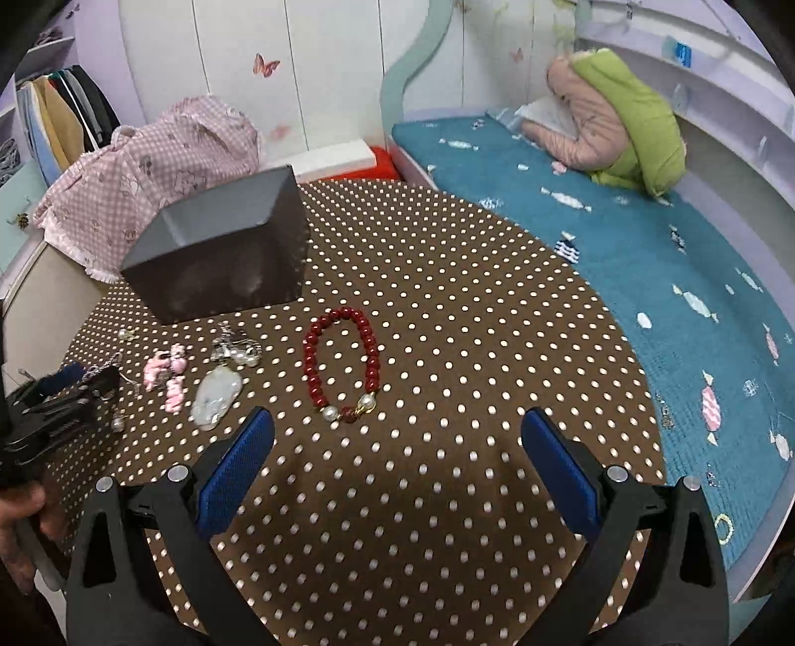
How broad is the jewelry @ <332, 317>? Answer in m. 0.05 m
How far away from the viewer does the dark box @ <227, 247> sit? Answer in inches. 7 in
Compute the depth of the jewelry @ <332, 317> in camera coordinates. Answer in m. 0.20 m
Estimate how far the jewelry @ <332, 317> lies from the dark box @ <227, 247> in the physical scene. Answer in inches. 3 in
